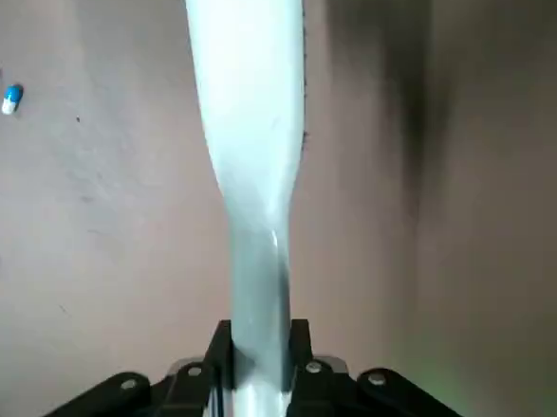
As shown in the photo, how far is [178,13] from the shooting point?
232mm

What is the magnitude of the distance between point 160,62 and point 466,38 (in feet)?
0.663

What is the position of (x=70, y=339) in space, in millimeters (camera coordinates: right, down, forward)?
(-201, 128, 358)

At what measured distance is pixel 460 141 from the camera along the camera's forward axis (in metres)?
0.267

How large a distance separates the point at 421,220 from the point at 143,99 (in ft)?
0.754

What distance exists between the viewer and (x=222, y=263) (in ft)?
1.037

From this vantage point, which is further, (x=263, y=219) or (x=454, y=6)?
(x=454, y=6)

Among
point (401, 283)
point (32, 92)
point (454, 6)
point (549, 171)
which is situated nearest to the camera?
point (454, 6)

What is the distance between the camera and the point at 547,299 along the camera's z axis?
0.333m

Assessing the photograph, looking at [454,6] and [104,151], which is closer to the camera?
[454,6]

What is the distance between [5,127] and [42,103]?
0.035m

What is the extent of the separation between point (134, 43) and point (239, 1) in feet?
0.545

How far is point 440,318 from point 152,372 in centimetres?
29.2

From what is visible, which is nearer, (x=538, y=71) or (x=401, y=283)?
(x=538, y=71)

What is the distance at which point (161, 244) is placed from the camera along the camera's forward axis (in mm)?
308

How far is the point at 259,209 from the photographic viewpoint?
0.123 m

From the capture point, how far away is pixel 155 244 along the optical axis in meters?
0.309

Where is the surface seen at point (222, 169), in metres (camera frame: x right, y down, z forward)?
(-0.019, -0.013, 0.123)

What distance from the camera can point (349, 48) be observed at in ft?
0.785

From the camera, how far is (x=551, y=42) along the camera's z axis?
0.776ft

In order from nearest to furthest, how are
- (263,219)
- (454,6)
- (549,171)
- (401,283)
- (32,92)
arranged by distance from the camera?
(263,219), (454,6), (32,92), (549,171), (401,283)

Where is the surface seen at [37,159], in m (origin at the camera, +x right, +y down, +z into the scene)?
(-0.180, -0.037, 0.276)

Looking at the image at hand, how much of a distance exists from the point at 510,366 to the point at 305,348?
0.360 m
